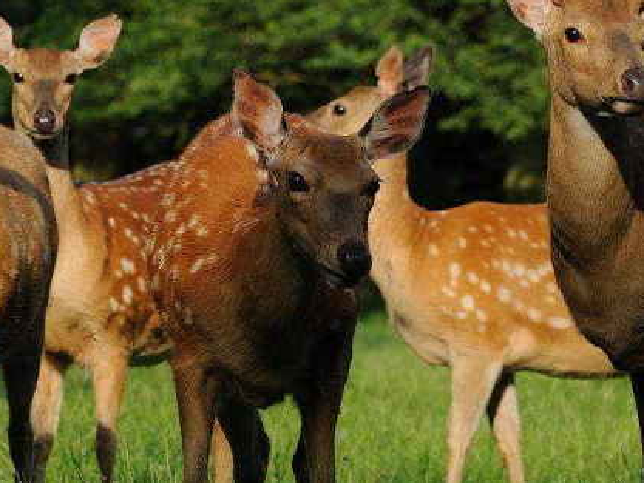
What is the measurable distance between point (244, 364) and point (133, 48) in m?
31.1

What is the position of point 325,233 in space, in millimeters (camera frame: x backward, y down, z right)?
(-9432, -22, 9)

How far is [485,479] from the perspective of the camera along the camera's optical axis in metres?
16.9

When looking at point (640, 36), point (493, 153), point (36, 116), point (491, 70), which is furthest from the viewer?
point (493, 153)

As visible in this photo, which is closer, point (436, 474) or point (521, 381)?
point (436, 474)

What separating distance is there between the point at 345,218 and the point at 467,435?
6225 mm

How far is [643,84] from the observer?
9130mm

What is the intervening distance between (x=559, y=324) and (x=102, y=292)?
7.79ft

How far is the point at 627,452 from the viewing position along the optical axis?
54.1 feet

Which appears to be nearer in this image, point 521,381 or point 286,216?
point 286,216

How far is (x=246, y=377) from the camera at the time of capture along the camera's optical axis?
10.3m

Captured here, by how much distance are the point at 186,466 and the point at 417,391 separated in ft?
40.3

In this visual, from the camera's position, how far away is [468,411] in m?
15.9

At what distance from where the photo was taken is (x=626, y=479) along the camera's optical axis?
14999 mm

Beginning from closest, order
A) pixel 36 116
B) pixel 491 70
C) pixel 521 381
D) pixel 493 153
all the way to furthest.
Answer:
pixel 36 116
pixel 521 381
pixel 491 70
pixel 493 153

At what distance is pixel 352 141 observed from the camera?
9.98 metres

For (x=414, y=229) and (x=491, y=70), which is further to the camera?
(x=491, y=70)

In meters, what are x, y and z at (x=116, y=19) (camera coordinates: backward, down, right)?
(-16.19, -1.06, -0.98)

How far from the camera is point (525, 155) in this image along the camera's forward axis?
1618 inches

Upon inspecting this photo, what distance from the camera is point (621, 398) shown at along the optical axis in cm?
2174

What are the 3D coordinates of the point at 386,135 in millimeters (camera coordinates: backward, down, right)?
(-10270, -324, 197)

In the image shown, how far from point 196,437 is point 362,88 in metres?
7.77

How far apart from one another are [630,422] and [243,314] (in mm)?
8832
